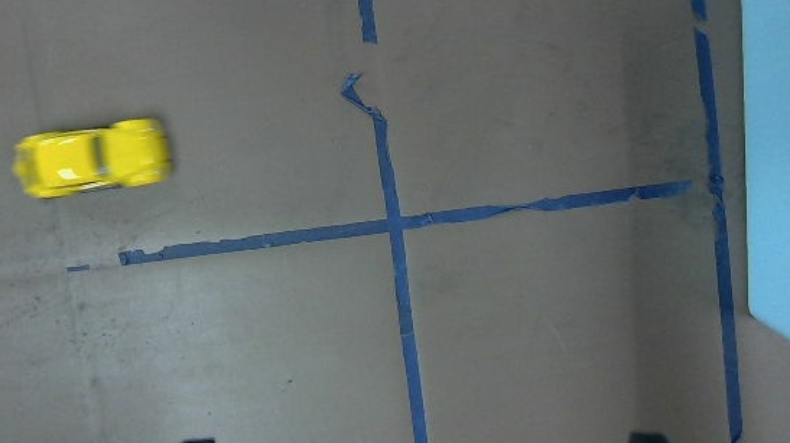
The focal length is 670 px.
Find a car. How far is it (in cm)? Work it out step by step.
Location: (126, 155)
Endpoints: (13, 169), (167, 148)
Apparent size = sqrt((167 - 13)^2 + (169 - 148)^2) = 155 px
True size: about 12.1 cm
Depth = focal length * true size / apparent size = 670 * 12.1 / 155 = 52.3 cm
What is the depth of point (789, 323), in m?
0.443
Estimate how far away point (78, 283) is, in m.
0.512
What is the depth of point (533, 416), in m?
0.511
